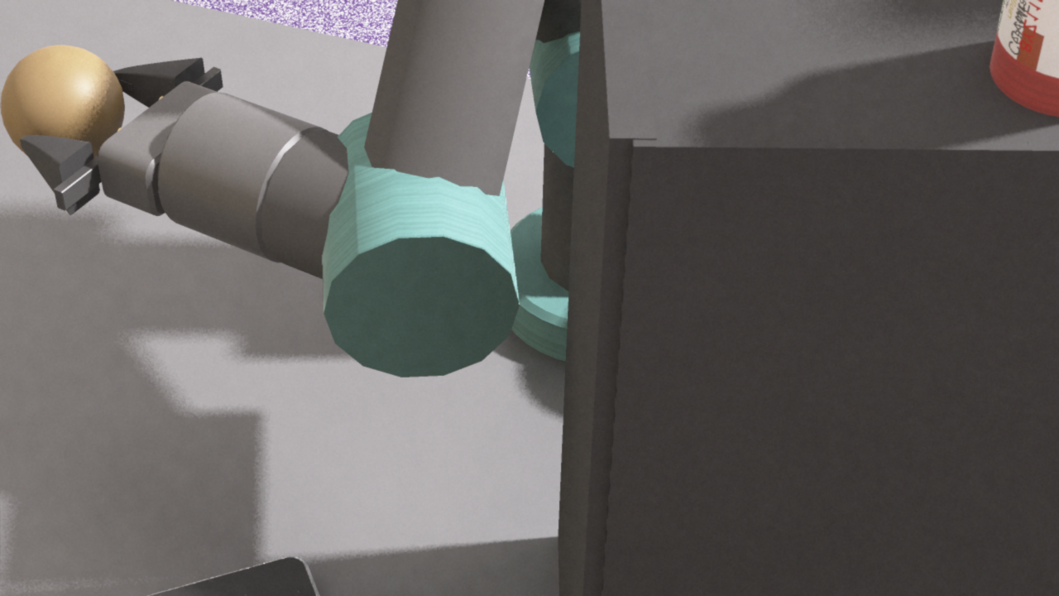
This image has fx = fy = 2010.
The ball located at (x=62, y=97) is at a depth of 1.072 m.
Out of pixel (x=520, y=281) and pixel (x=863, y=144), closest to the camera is pixel (x=863, y=144).
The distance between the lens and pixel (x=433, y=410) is 1.167 m.
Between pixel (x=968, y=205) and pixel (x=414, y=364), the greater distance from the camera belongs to pixel (x=414, y=364).
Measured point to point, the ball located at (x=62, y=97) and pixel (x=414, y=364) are 0.250 m apart.
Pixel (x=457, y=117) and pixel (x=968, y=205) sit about 0.368 m from each other.
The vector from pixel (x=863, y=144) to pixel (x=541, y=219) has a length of 0.606 m.
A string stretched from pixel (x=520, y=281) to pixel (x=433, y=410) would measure 0.096 m.
